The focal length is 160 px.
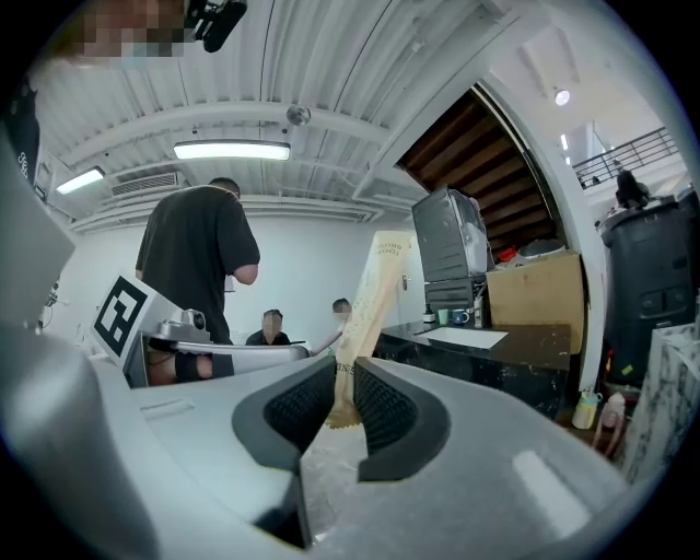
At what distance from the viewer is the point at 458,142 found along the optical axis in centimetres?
130.6

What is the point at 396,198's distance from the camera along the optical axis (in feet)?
8.054

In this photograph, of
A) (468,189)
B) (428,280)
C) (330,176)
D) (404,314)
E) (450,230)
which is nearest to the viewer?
(450,230)

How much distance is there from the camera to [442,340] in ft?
2.403

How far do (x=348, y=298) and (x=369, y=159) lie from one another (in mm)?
2094

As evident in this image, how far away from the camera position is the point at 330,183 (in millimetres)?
2369

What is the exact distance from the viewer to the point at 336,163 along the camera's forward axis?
1.974 metres

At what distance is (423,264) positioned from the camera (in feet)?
5.064

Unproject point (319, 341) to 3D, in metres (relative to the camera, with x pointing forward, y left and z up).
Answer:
(2.414, 0.435, -1.015)

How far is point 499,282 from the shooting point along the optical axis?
0.718 m

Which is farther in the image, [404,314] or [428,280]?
[404,314]

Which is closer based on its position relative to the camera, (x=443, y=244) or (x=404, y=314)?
(x=443, y=244)

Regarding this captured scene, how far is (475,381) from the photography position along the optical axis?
1.416 feet

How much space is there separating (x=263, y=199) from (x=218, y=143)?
1.010 meters

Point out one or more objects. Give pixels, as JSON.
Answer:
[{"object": "packet", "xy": [370, 287]}]

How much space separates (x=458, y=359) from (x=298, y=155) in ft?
7.920

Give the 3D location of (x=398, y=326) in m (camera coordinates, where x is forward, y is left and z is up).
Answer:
(1.122, -0.358, -0.363)

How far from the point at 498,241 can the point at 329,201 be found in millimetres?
2692
